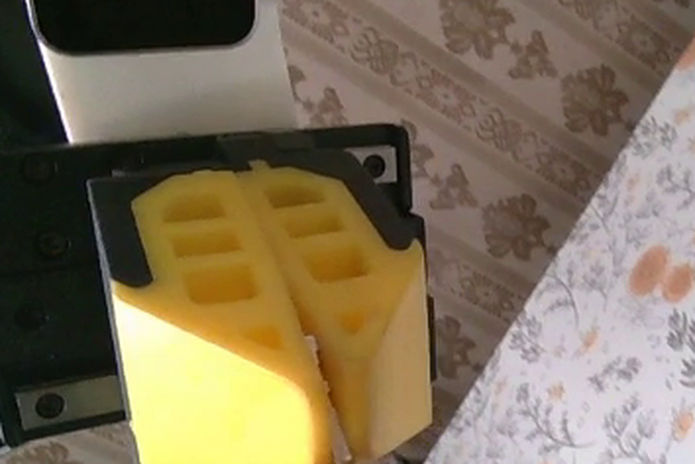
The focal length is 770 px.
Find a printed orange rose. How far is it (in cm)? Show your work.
Location: (646, 272)
Endpoints: (633, 293), (663, 248)
Size in pixels = √((663 − 633)² + (293 − 248)²) = 54 px
True size ≈ 3.9 cm
Distance = focal length × true size ÷ size in pixels = 770 × 3.9 ÷ 54 = 55.6 cm
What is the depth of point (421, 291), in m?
0.128
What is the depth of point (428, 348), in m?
0.133
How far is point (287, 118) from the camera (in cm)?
18.5
